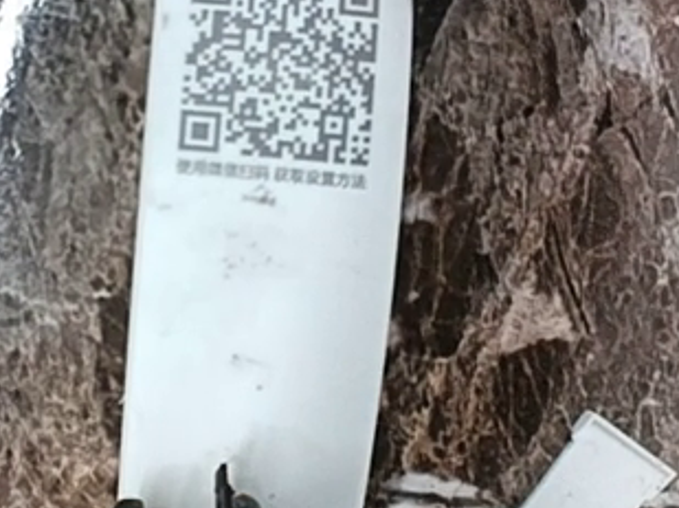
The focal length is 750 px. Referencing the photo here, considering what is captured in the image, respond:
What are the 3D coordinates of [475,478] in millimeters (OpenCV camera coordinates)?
(26, 41, 133)

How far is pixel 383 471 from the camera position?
0.130 m

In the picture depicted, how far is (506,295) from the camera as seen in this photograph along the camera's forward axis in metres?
0.130

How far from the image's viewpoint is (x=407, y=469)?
13.0 centimetres

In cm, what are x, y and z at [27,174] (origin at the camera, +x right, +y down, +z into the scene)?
(-4.9, -1.2, 11.2)

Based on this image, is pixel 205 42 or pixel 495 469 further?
pixel 495 469

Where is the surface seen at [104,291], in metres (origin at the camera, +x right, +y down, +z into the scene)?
(-0.037, 0.006, 0.116)

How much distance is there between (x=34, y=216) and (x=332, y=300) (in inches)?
1.98

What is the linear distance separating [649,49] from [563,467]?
0.078m

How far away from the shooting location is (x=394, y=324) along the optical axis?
0.415 feet

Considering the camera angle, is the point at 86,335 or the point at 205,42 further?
the point at 86,335

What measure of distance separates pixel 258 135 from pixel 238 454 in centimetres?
4.4

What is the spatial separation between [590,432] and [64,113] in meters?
0.109

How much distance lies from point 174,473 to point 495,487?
63 mm

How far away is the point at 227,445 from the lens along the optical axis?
0.102 metres

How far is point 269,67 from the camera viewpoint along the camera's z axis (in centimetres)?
9.6

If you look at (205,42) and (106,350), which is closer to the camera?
(205,42)

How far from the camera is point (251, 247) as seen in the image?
3.88 inches

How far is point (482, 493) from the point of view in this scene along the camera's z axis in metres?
0.134

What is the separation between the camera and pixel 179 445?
10.1 centimetres
